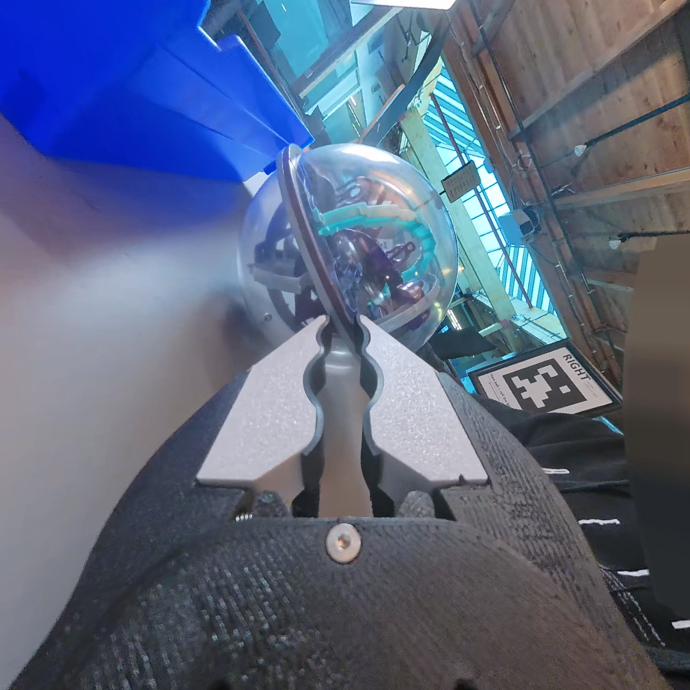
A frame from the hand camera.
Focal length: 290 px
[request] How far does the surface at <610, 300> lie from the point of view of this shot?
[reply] 469.6 cm
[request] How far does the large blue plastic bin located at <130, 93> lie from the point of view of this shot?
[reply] 12.8 cm
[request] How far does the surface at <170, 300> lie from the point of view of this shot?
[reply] 16.0 cm
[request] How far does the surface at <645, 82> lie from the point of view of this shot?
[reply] 259.3 cm
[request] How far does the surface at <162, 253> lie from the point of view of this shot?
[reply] 17.3 cm
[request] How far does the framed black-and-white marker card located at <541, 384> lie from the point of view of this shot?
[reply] 84.2 cm
